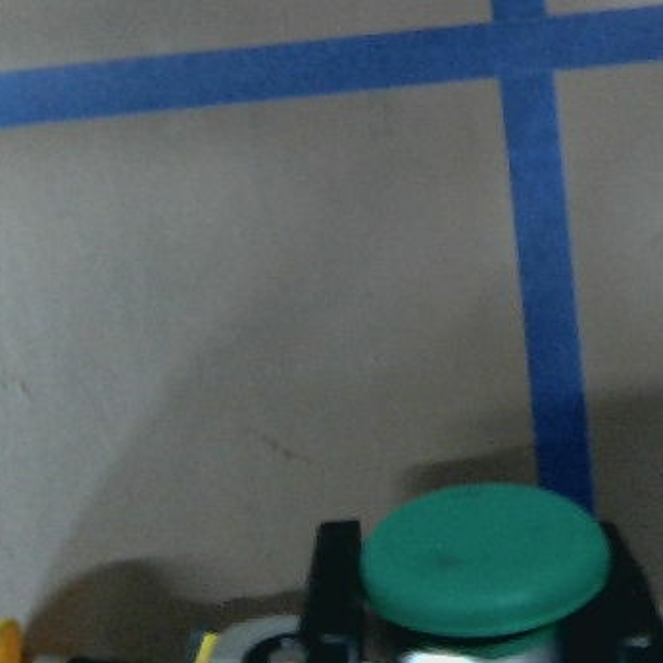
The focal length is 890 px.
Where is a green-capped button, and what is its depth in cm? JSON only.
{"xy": [485, 558], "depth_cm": 13.7}
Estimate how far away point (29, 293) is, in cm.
16.6
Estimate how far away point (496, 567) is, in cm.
13.5
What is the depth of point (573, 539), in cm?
14.0
